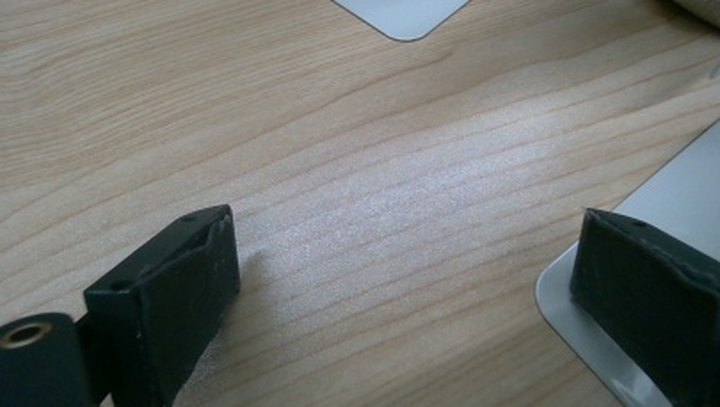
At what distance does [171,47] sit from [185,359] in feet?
0.38

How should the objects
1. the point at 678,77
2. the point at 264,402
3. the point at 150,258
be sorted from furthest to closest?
the point at 678,77
the point at 264,402
the point at 150,258

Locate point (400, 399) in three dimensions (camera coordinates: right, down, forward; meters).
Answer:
(0.010, 0.046, 0.089)

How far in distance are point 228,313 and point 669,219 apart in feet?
0.41

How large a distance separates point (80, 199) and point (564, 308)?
13.7 cm

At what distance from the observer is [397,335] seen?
0.313 ft

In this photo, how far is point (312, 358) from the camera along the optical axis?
3.67 inches

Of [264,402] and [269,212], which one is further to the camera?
[269,212]

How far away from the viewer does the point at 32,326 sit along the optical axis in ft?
0.18

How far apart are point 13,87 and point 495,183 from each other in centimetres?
16.0

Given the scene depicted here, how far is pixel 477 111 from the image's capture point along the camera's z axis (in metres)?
0.13

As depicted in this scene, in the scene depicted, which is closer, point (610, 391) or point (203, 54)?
point (610, 391)

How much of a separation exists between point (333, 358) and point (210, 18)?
0.13m

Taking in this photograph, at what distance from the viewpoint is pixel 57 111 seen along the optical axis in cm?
12.6

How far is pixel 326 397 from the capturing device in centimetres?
9.0

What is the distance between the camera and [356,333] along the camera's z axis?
96 millimetres

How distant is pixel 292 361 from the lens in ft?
0.30

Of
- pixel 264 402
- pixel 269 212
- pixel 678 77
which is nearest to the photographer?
pixel 264 402

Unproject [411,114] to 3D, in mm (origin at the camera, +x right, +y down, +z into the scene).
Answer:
(17, -29, 125)

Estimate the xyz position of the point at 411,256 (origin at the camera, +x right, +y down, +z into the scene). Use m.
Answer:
(0.014, 0.014, 0.104)

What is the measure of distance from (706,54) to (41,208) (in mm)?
225

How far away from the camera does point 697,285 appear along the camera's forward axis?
0.06m

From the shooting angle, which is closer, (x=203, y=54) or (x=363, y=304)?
(x=363, y=304)
